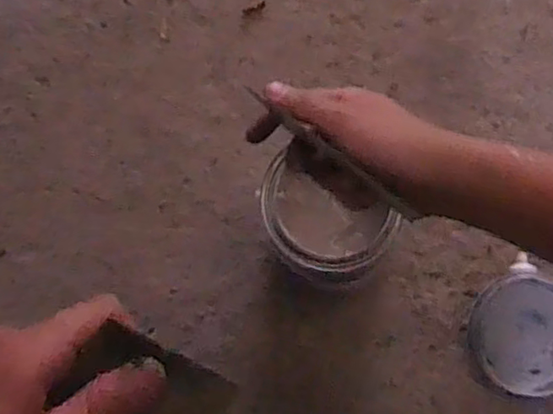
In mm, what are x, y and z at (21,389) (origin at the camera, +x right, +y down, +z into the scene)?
(-106, 75, 277)

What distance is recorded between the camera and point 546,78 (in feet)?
2.649

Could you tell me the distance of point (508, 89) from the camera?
2.658 ft

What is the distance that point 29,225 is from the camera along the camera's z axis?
842mm

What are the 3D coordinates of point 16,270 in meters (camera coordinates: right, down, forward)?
(-0.336, 0.077, 0.834)

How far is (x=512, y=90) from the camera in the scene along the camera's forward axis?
81.0 cm

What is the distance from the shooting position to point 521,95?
0.807 meters

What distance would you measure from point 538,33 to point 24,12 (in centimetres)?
76.7

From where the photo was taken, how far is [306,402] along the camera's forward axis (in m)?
0.780

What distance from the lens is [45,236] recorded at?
2.760ft

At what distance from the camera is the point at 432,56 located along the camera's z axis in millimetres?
831

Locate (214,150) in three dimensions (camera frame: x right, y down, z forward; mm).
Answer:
(-83, -81, 831)

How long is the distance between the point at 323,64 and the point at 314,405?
45.3cm

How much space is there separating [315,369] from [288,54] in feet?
1.409

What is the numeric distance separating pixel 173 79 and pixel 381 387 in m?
0.496

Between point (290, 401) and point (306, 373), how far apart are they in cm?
3.8

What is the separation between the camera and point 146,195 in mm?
840
